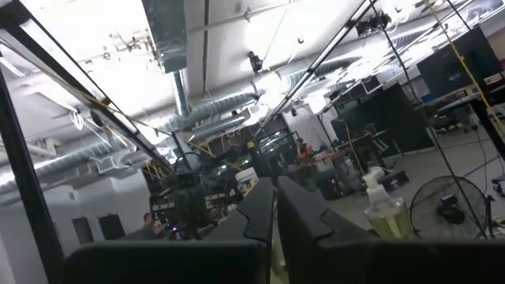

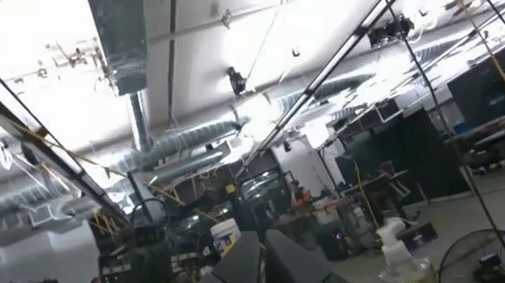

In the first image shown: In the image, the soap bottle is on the right.
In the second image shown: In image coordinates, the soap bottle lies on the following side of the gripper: right.
